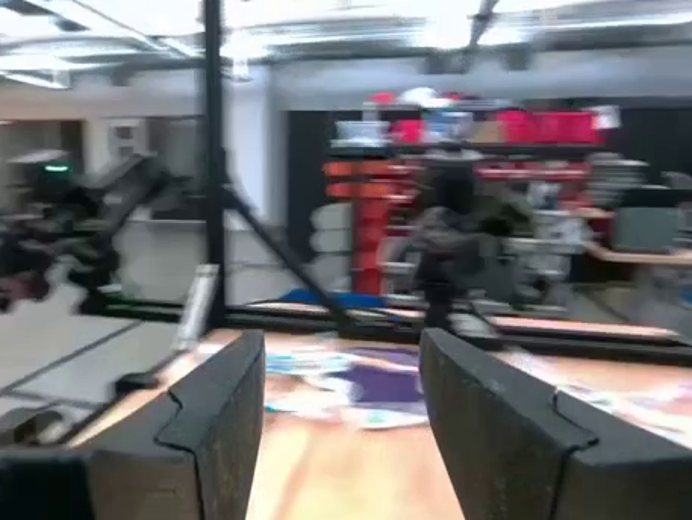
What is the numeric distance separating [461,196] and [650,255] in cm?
190.7

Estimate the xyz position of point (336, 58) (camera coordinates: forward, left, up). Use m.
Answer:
(5.097, 0.105, 2.071)

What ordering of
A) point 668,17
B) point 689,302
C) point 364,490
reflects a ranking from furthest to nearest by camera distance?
point 668,17 → point 689,302 → point 364,490

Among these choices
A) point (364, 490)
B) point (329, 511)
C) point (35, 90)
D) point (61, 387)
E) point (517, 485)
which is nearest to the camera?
point (517, 485)

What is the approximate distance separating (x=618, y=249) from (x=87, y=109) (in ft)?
16.818

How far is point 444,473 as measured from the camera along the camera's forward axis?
441 mm

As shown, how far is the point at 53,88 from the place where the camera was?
499.2cm

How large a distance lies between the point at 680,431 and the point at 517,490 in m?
0.585

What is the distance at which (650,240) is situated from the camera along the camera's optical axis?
2.171m

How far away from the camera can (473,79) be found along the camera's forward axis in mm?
4948

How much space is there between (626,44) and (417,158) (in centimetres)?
335.7

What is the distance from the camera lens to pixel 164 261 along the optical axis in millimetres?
4315

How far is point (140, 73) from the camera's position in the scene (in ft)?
16.766

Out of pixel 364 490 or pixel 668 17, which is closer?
pixel 364 490

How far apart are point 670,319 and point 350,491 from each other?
3997 mm

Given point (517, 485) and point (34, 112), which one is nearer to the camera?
point (517, 485)

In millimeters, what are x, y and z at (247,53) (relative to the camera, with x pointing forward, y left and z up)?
(5066, 1033, 2149)

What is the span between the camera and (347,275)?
112.39 inches

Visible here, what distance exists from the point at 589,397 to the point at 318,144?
4043 millimetres

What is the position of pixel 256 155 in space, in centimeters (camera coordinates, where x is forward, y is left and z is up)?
(518.4, 95.9, 111.1)

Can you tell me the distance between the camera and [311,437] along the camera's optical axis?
48.8 centimetres

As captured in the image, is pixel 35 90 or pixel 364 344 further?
pixel 35 90

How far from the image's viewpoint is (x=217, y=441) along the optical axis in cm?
6.4
